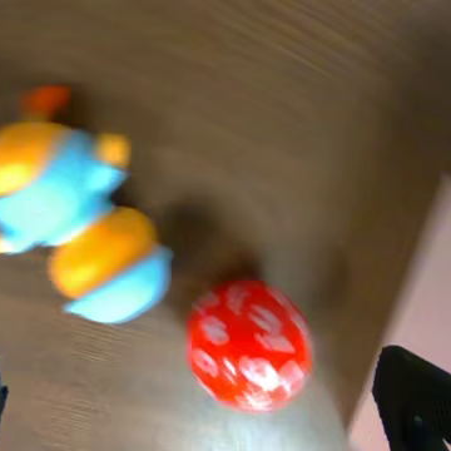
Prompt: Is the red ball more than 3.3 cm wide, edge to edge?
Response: Yes

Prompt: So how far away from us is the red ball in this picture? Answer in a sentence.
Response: That's 18.6 cm.

